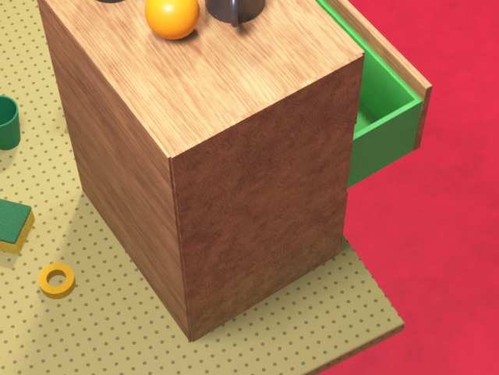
[request] Can you tell me which is farther away, pixel x=137, y=237 or pixel x=157, y=55?
[reply] Pixel x=137, y=237, by depth.
[request] Can you tell me which is farther away, pixel x=295, y=244 or pixel x=474, y=77?
[reply] Pixel x=474, y=77, by depth.
[request] distance from camera to pixel x=475, y=248?
[reply] The camera is 2.66 m from pixel x=475, y=248.
